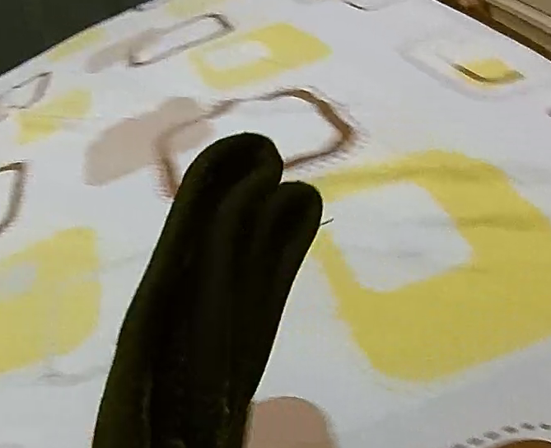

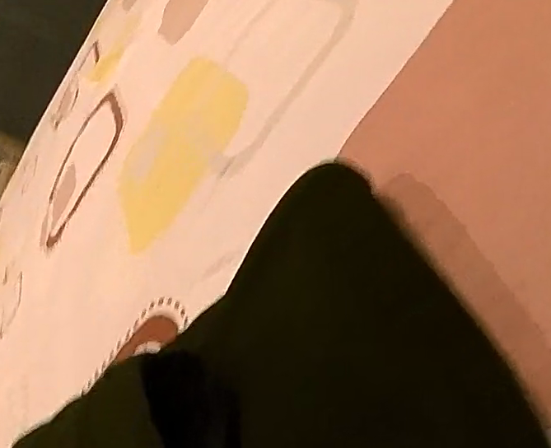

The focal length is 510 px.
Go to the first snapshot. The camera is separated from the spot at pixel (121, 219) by 58 cm.
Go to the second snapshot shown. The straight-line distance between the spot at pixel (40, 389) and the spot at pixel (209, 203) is 32 cm.
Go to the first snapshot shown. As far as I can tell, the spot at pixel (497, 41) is 69 cm from the camera.
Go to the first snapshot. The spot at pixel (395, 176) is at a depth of 50 cm.
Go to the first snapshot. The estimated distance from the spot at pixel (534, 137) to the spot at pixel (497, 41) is 28 cm.
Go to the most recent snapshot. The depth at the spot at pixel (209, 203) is 36 cm.
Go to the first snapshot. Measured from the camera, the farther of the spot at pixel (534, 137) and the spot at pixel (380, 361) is the spot at pixel (534, 137).
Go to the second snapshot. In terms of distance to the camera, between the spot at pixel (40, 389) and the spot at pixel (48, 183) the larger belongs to the spot at pixel (48, 183).
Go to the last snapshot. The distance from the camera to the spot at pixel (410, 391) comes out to 15 cm.
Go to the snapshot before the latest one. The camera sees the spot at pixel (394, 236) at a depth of 44 cm.
